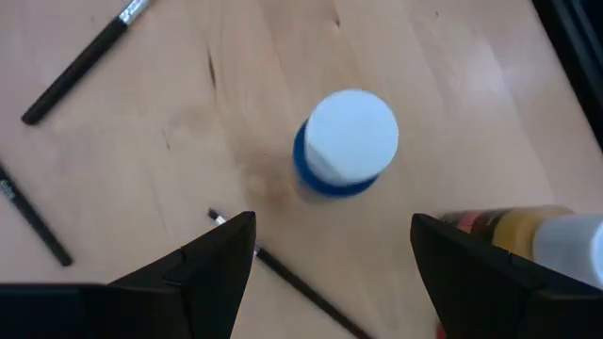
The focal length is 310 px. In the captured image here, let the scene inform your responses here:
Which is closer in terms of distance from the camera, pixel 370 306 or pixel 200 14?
pixel 370 306

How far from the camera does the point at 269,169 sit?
0.18 m

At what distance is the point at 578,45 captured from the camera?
0.21m

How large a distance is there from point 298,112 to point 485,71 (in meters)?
0.13

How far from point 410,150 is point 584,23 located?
0.527 feet

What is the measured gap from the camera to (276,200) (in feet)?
0.59

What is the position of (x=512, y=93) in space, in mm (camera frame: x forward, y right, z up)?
(206, 141, 54)

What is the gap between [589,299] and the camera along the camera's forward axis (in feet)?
0.15

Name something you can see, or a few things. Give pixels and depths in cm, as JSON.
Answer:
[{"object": "brushes", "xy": [28, 217], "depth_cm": 16.7}]

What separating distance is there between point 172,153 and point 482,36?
0.22 meters

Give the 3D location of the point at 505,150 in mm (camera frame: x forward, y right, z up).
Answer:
(198, 132, 15)

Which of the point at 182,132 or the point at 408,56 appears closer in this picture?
the point at 182,132

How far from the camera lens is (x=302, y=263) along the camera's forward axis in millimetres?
177

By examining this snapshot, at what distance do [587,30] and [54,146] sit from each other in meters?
0.36

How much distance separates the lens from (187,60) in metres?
0.19

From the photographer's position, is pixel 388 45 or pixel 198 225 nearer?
pixel 198 225

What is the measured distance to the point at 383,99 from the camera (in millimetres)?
197

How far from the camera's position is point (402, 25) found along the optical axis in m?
0.21
